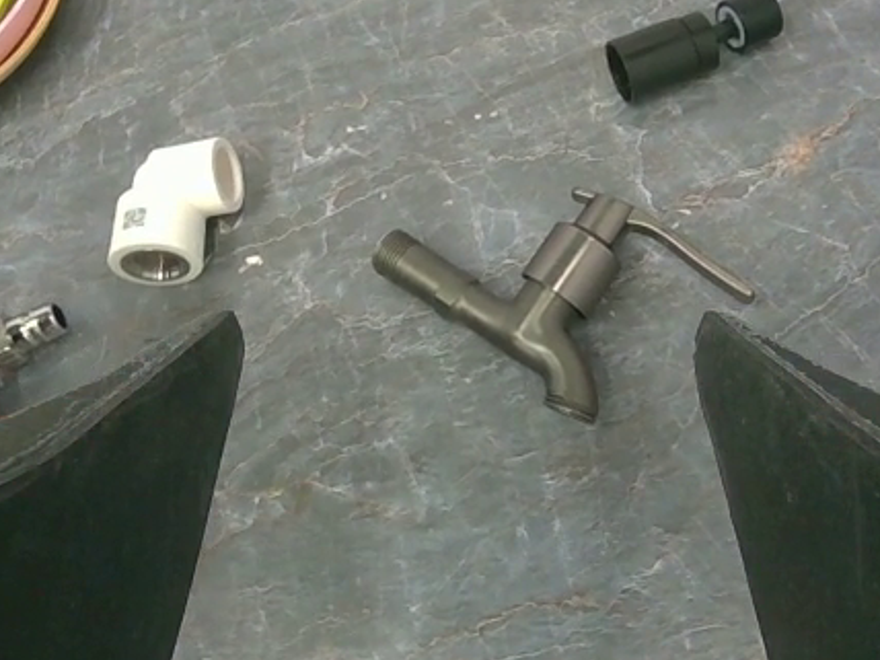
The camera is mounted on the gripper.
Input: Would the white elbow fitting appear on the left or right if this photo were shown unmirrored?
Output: Left
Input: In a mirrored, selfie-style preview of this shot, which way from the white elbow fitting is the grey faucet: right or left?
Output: Left
